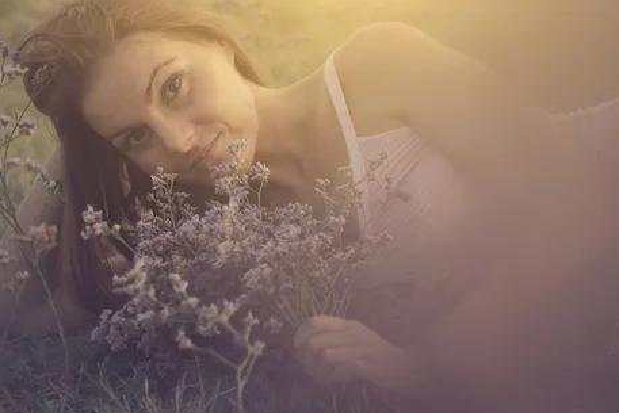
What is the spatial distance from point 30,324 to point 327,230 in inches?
30.6

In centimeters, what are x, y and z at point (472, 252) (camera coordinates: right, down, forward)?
(39, 11, 215)

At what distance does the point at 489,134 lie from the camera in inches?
84.1

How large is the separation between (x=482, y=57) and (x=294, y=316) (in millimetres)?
781

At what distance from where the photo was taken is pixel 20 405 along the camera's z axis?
2099mm

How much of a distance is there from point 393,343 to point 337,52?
72 centimetres

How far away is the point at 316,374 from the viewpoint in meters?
2.06

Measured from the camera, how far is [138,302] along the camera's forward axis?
1.97 metres

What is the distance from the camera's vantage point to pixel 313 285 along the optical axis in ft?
6.85

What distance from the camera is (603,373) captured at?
2.11 meters

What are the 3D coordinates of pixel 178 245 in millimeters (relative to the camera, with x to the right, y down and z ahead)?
(-304, 91, 2095)

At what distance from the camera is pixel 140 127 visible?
2.20m

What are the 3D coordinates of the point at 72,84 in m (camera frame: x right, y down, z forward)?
(-0.58, -0.30, 2.21)

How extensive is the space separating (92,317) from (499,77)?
1.17 metres

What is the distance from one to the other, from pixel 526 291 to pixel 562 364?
0.19 m

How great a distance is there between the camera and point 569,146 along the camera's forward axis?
2.22 meters

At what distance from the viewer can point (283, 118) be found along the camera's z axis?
229 centimetres

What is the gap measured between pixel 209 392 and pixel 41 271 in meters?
0.52
